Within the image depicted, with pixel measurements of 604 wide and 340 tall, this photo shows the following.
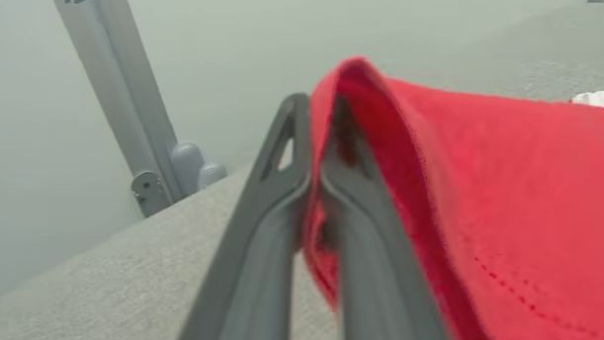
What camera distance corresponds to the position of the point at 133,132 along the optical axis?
1.980ft

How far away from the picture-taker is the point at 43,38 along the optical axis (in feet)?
1.619

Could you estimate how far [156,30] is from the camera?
570 millimetres

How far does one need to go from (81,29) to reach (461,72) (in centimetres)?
40.8

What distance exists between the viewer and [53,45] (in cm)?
50.4

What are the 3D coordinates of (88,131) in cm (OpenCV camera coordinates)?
(-25.0, -4.5, 57.0)

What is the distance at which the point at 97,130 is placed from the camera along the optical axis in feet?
1.893

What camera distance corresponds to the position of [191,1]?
0.576 m

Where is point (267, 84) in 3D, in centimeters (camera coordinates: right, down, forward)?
(-4.9, -12.3, 68.8)

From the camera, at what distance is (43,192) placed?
0.565m

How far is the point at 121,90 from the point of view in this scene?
57.1 centimetres

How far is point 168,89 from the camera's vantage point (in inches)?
24.19

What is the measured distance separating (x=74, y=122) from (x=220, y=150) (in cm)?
19.9

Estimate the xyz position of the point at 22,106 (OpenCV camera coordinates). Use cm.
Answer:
(-30.0, -6.8, 51.4)
